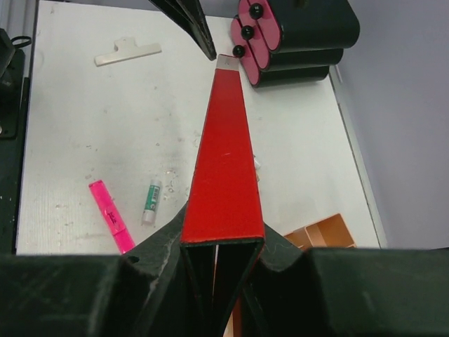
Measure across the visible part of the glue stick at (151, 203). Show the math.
Real size ≈ 8.8 cm
Edges: (147, 224), (156, 180)
Apparent size = √((156 − 147)² + (224 − 180)²) = 45 px
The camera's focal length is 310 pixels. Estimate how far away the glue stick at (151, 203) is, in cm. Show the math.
Depth = focal length × real size ÷ apparent size = 310 × 8.8 ÷ 45 = 60.6 cm
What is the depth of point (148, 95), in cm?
66.1
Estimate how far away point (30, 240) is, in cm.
50.4
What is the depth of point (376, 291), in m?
0.03
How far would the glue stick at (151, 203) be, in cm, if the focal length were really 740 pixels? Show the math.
Depth = focal length × real size ÷ apparent size = 740 × 8.8 ÷ 45 = 144.7 cm
